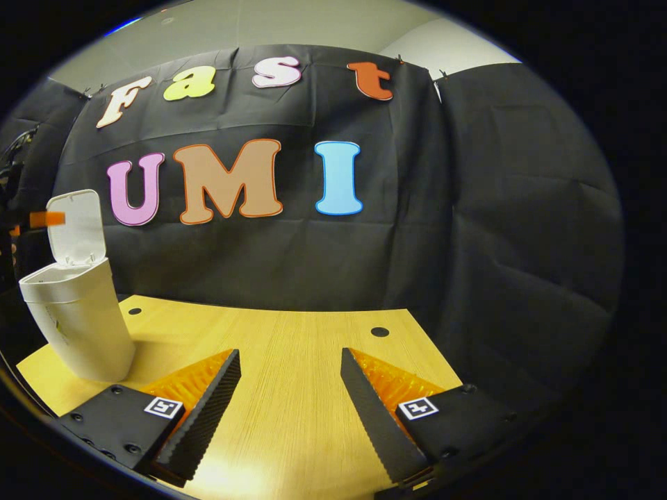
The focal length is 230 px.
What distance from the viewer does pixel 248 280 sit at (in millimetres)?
711

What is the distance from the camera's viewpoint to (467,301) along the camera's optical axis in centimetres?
74.4

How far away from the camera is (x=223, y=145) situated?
0.606 m

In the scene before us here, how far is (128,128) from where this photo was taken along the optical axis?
0.499 metres

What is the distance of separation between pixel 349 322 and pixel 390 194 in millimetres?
477

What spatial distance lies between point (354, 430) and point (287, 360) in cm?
24.5

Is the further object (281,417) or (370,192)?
(370,192)

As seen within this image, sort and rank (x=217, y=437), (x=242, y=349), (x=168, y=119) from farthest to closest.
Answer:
(x=168, y=119) > (x=242, y=349) > (x=217, y=437)

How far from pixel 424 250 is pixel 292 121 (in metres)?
0.670

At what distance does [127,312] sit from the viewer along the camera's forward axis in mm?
512

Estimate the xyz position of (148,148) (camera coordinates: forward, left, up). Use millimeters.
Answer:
(544, 624, 448)

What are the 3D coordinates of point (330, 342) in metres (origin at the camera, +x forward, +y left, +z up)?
(0.534, 0.000, -0.259)

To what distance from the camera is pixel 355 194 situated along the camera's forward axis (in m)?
0.712

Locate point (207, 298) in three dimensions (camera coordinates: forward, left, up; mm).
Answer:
(700, 439, -188)

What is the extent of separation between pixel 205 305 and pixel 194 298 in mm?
69

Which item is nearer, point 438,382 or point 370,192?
point 438,382

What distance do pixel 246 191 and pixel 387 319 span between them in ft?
2.042

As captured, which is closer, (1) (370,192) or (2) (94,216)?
(2) (94,216)

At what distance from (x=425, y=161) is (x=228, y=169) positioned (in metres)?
0.674

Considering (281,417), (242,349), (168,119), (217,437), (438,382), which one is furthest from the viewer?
(168,119)

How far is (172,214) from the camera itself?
2.024 ft

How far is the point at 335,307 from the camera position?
782 millimetres

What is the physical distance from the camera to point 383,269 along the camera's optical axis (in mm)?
780
